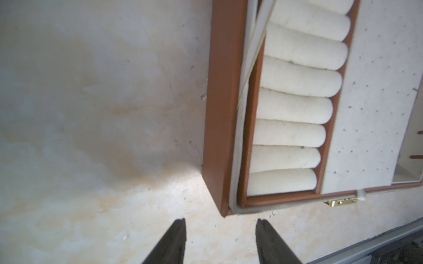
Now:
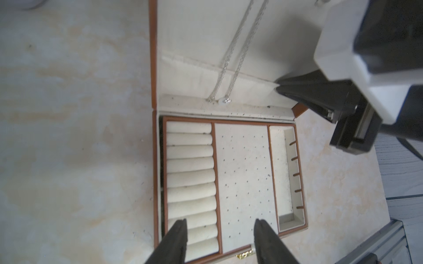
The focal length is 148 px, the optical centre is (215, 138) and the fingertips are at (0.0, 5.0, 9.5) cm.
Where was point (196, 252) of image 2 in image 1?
[285, 183]
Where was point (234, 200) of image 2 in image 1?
[358, 115]
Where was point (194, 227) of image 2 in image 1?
[290, 145]
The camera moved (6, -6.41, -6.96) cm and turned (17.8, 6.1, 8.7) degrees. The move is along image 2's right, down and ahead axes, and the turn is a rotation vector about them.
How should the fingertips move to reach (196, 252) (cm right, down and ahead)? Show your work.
In image 1: (285, 183)
Lens distortion: small
Without the rotation = (285, 183) rotated by (-17.8, -6.1, -8.7) degrees = (285, 224)
Parallax in x = 285 - 196 = 89 px
Pixels from centre = 285 - 215 = 70 px
Depth = (focal length * move right - pixels from centre * move ahead) / parallax = (148 * 6 - 70 * (-6.96)) / 89 = (888 - (-487.2)) / 89 = 1375.2 / 89 = 15.5 cm
Right of the camera ≈ -2.1 cm
Down from the camera ≈ 11.2 cm
From the fingertips = (right, down, depth) - fingertips = (-2.1, 11.2, 15.5) - (0.0, 5.0, 9.5) = (-2.1, 6.2, 6.0) cm
Between the fingers? no
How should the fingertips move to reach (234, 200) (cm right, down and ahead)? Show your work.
In image 1: (358, 115)
Lens distortion: small
Without the rotation = (358, 115) rotated by (-17.8, -6.1, -8.7) degrees = (327, 143)
Parallax in x = 327 - 234 = 93 px
Pixels from centre = 327 - 215 = 112 px
Depth = (focal length * move right - pixels from centre * move ahead) / parallax = (148 * 6 - 112 * (-6.96)) / 93 = (888 - (-779.52)) / 93 = 1667.52 / 93 = 17.9 cm
Right of the camera ≈ 2.3 cm
Down from the camera ≈ 7.0 cm
From the fingertips = (right, down, depth) - fingertips = (2.3, 7.0, 17.9) - (0.0, 5.0, 9.5) = (2.3, 2.0, 8.4) cm
Between the fingers? no
